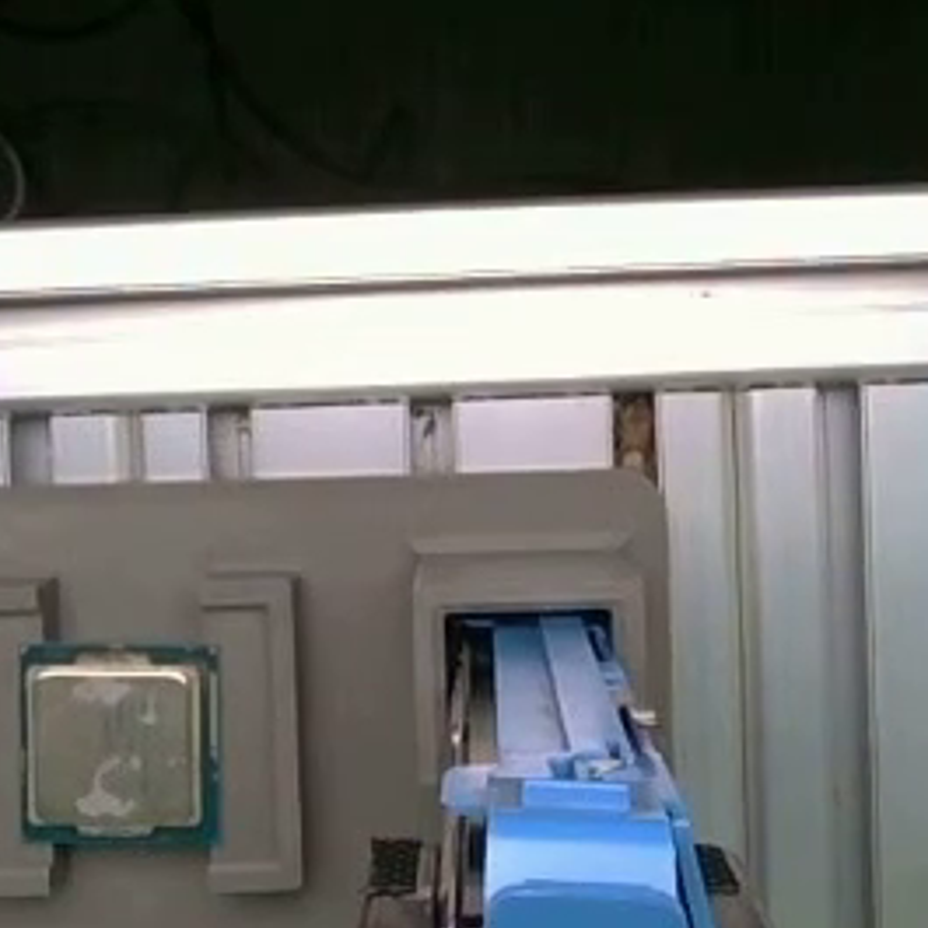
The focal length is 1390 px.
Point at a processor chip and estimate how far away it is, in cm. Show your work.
Location: (113, 719)
Endpoints: (117, 653), (117, 838)
Size in the image = 838 - 653 = 185 px
Actual size ~ 3.5 cm
Distance = focal length * actual size / size in the image = 1390 * 3.5 / 185 = 26.3 cm
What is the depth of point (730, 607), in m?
0.27
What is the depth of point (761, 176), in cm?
110.5
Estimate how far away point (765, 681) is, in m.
0.27
